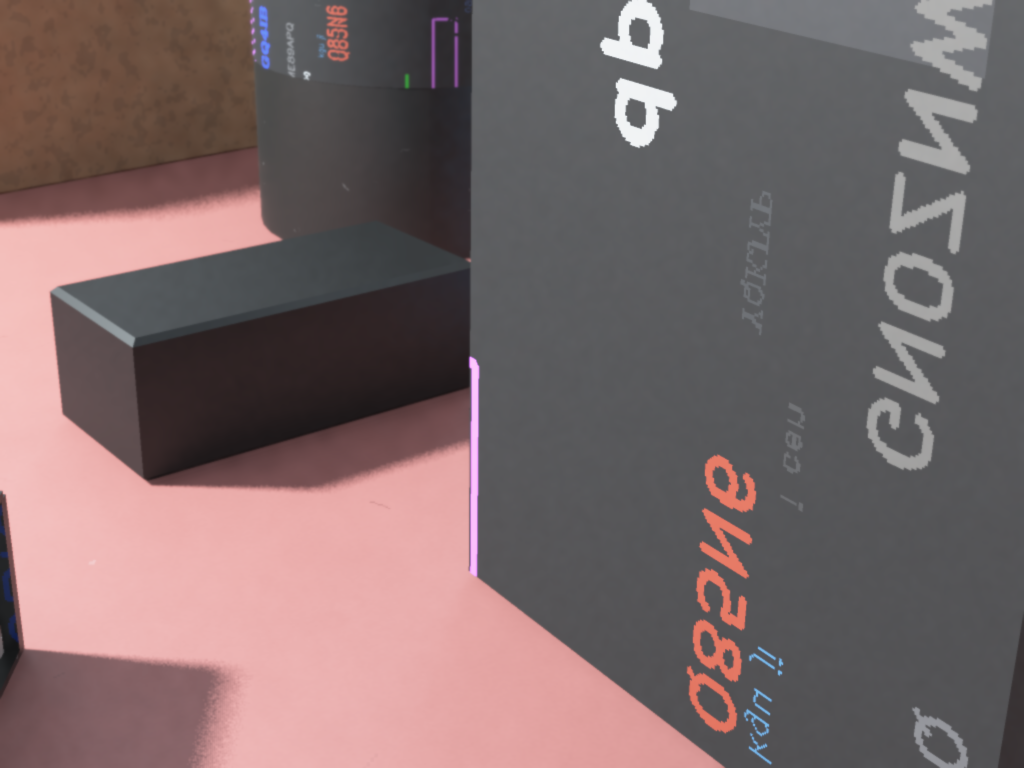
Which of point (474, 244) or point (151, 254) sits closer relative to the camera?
point (474, 244)

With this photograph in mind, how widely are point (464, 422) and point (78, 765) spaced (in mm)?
109

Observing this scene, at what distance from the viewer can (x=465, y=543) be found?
24.0 cm

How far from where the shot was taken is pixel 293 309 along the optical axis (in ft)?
0.863

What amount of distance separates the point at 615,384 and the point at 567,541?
1.05 inches

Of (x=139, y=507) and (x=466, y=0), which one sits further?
(x=466, y=0)

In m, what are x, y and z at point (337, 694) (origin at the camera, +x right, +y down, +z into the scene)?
(-0.022, 0.040, 0.203)

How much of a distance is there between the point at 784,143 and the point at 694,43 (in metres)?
0.016

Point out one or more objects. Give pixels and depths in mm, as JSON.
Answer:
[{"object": "block", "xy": [260, 344], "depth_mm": 261}]

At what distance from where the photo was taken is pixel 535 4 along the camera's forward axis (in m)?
0.187

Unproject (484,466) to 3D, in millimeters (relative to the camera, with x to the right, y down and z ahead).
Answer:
(-4, 12, 220)

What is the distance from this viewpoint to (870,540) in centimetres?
16.0

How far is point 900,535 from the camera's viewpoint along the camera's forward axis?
0.512 ft

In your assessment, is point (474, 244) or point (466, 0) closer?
point (474, 244)

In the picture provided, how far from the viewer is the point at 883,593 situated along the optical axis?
0.524 feet

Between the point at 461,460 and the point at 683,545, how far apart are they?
3.37 inches

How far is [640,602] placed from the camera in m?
0.196

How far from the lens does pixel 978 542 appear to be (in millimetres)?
148
